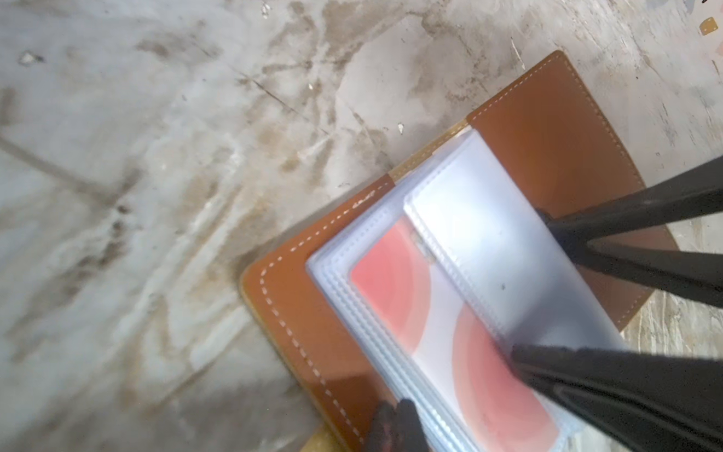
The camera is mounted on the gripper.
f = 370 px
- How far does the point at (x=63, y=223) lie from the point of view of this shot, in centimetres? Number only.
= 8.5
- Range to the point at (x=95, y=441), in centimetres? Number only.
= 7.8
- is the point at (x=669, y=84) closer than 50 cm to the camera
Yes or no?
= Yes
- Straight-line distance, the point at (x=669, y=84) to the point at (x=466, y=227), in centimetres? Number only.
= 36.4
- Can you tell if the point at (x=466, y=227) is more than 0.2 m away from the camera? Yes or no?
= No
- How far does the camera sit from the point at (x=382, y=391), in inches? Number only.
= 4.0
